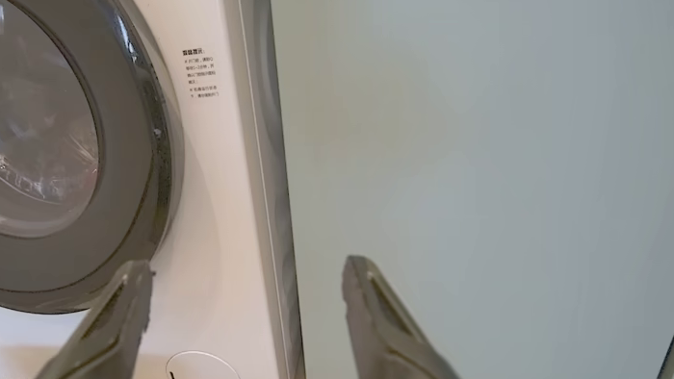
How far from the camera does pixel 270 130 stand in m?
0.495

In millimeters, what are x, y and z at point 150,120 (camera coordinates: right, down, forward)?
(-183, -68, 439)

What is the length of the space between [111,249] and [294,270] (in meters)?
0.236

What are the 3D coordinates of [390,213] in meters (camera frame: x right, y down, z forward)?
(0.054, 0.026, 0.527)

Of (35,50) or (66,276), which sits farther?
(66,276)

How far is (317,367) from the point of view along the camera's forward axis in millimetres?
635

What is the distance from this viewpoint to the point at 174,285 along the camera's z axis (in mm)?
576

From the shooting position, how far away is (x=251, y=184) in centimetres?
50.8

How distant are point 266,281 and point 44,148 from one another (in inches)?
12.48

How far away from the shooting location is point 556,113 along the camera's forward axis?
0.478 meters

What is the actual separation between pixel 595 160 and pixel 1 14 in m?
0.619

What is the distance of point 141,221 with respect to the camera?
1.603 feet

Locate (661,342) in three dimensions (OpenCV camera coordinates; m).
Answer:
(0.362, 0.174, 0.596)

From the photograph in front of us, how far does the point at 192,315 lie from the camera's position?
59.8 cm

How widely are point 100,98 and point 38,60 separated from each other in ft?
0.325

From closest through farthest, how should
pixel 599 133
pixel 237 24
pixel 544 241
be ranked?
pixel 237 24
pixel 599 133
pixel 544 241

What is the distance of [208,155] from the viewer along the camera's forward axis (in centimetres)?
49.2

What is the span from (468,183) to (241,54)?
0.263 meters

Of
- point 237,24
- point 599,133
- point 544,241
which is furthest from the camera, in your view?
point 544,241

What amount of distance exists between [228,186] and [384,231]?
17.9cm

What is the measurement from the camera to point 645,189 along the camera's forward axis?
20.15 inches

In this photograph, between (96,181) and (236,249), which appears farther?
(236,249)

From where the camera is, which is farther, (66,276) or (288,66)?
(66,276)
